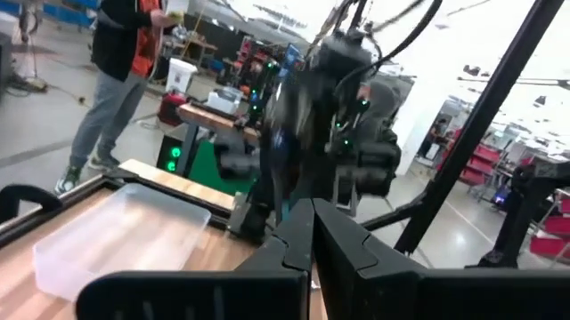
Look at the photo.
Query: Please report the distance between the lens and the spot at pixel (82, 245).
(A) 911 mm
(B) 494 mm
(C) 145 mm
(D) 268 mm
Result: (B)
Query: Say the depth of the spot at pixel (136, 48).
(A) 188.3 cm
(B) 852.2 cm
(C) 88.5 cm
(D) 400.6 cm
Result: (A)
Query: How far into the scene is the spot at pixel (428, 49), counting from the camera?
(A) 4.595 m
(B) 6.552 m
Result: (A)
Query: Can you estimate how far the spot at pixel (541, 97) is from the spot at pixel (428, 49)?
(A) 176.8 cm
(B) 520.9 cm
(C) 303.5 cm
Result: (A)
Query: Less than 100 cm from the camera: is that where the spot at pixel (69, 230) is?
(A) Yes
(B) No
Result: (A)
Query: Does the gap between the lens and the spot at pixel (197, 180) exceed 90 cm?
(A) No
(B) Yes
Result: (B)
